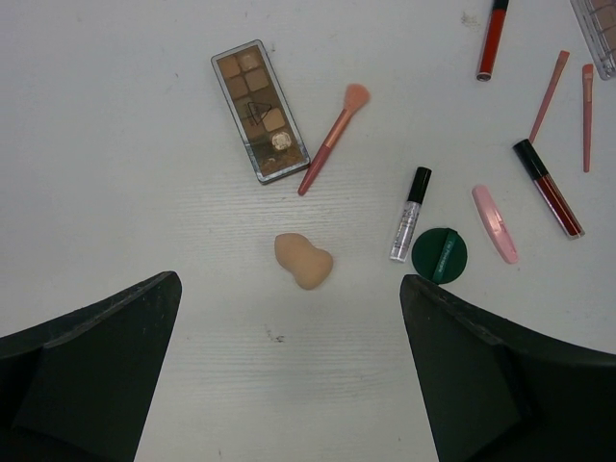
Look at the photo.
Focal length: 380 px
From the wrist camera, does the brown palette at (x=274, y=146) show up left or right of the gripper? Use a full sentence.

Relative to my fingers, the brown palette at (x=274, y=146) is on my left.

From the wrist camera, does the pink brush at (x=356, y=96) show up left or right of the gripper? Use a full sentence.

Relative to my fingers, the pink brush at (x=356, y=96) is on my right.

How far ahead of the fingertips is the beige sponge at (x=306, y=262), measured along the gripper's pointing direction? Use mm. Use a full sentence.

Moving straight along its axis, the tool tip reaches the level of the beige sponge at (x=306, y=262) after 104 mm.

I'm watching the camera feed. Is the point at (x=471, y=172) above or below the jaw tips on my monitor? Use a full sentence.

In the frame, the point at (x=471, y=172) is above the jaw tips.

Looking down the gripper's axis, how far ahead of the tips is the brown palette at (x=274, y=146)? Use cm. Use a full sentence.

The approach-axis offset between the TCP and the brown palette at (x=274, y=146) is 20.3 cm.

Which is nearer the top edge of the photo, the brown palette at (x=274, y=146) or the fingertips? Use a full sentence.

The brown palette at (x=274, y=146) is nearer the top of the photo than the fingertips.

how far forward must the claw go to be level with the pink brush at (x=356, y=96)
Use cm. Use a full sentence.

The gripper's remaining advance to be level with the pink brush at (x=356, y=96) is 24.3 cm.

